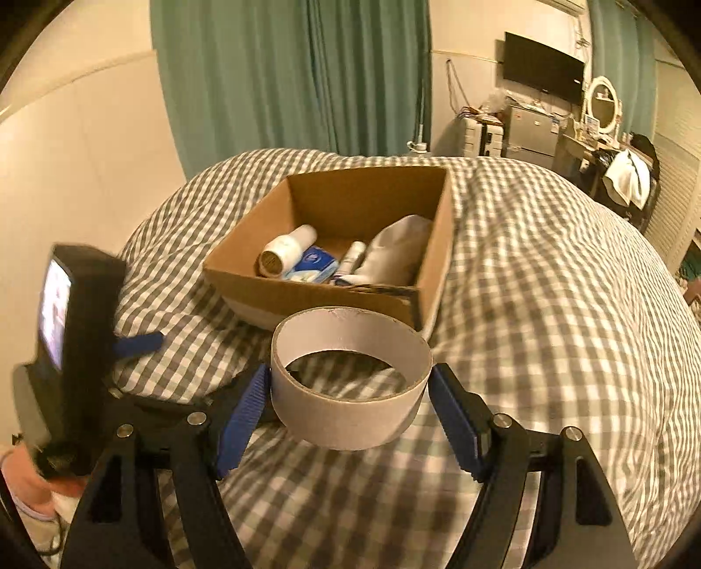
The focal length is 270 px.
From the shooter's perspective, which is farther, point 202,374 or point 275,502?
point 202,374

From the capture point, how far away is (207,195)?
1.357ft

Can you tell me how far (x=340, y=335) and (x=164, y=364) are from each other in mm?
200

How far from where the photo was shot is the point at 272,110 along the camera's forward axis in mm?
1293

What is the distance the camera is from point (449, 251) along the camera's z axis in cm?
27.0

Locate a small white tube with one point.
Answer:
(353,258)

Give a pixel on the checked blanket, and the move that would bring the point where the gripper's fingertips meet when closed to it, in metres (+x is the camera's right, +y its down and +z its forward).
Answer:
[548, 307], offset (0.151, -0.026, 0.037)

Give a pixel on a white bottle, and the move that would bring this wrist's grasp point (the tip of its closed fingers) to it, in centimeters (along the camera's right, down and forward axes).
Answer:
(287,254), offset (-7.5, -8.3, 18.6)

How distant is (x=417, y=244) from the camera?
273mm

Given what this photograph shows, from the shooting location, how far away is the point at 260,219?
32.2cm

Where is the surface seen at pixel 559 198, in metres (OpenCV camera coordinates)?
(0.315, -0.142, 0.296)

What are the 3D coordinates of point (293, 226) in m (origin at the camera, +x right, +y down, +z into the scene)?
(-0.083, -0.098, 0.384)

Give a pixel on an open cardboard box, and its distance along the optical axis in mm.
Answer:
(307,291), 198 mm

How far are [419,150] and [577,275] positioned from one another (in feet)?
5.378

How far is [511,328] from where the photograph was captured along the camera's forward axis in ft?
0.572

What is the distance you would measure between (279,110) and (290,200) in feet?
4.752

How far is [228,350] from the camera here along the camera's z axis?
280 millimetres

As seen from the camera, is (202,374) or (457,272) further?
(457,272)

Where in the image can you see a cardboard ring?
(351, 390)

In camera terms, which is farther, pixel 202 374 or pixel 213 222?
pixel 213 222

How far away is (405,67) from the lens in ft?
5.142

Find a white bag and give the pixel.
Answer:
[394, 254]

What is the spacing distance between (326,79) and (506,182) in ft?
7.030
